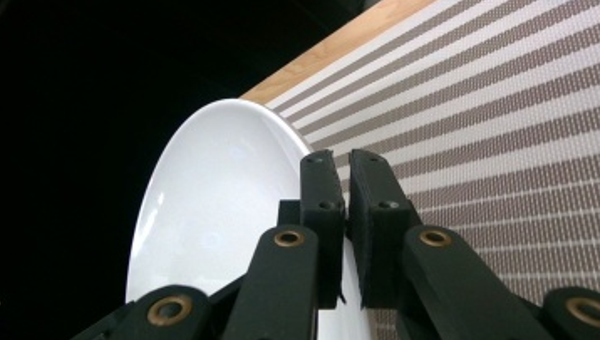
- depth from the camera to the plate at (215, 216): 0.22 m.
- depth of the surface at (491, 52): 0.21 m.
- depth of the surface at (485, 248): 0.18 m.
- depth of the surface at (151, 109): 1.31 m.
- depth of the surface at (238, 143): 0.21 m.
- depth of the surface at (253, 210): 0.20 m.
